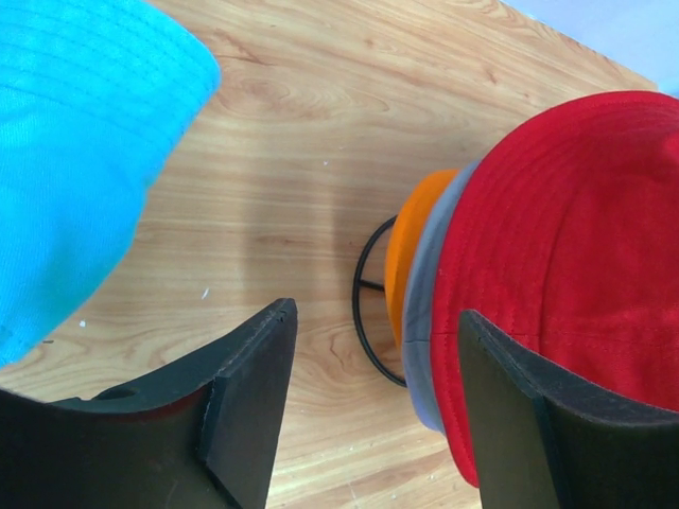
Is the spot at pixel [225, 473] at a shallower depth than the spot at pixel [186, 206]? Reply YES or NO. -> YES
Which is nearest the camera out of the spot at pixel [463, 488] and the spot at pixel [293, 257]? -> spot at pixel [293, 257]
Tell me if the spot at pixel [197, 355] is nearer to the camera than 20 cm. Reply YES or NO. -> YES
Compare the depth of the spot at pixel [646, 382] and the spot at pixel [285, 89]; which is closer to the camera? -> spot at pixel [646, 382]
